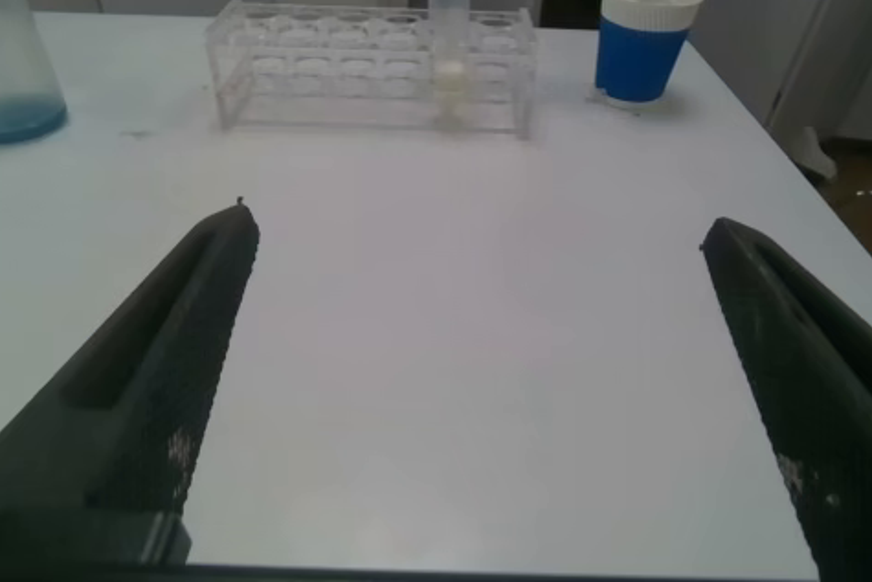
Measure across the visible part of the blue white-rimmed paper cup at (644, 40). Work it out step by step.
Real size ≈ 6.2 cm
Endpoints: (600, 37), (681, 44)
Apparent size = √((681 - 600)² + (44 - 37)²) = 81 px
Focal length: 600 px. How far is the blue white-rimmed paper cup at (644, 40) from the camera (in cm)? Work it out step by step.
Distance from the camera = focal length × real size / apparent size = 600 × 6.2 / 81 = 45.9 cm
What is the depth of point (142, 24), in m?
0.606
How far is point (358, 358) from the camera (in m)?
0.290
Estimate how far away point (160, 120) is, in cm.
46.4
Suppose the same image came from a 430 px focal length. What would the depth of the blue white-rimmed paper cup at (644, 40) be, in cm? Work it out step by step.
Distance from the camera = focal length × real size / apparent size = 430 × 6.2 / 81 = 32.9 cm
